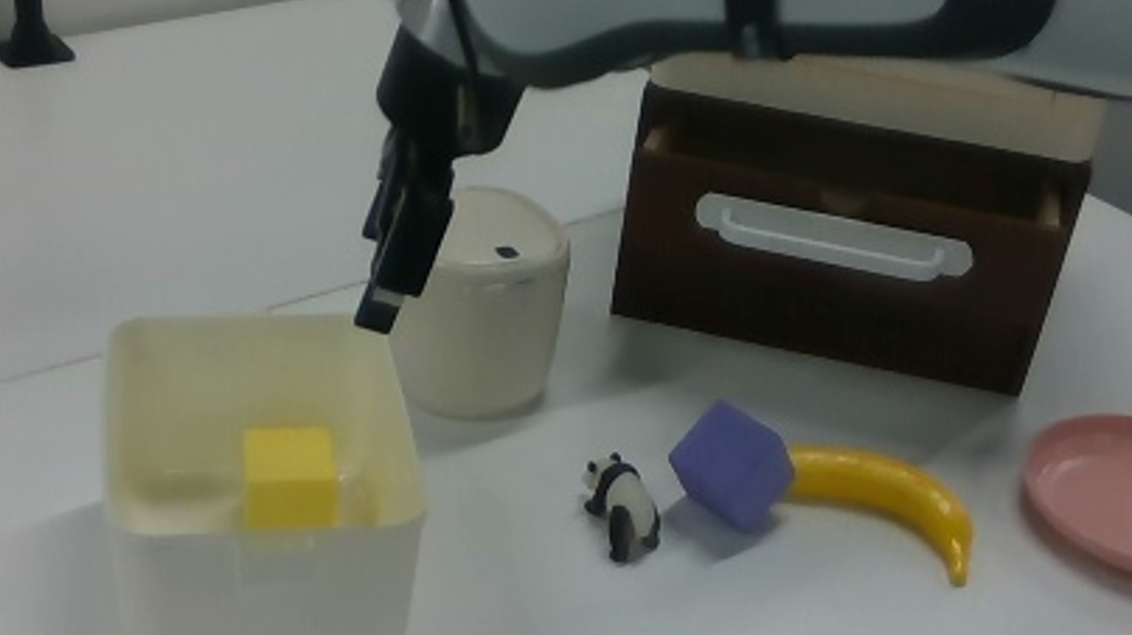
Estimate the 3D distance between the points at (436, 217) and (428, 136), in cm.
4.4
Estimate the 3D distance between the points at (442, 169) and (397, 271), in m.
0.059
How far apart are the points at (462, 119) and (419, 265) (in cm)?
8.0
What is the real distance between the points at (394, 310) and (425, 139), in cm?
10.4
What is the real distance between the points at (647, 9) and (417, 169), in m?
0.238
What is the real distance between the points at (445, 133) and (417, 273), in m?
0.075
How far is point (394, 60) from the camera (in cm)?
90.1
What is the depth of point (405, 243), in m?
0.902
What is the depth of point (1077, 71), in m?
0.663
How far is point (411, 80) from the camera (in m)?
0.892
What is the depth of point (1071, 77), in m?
0.668
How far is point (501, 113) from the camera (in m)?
0.904
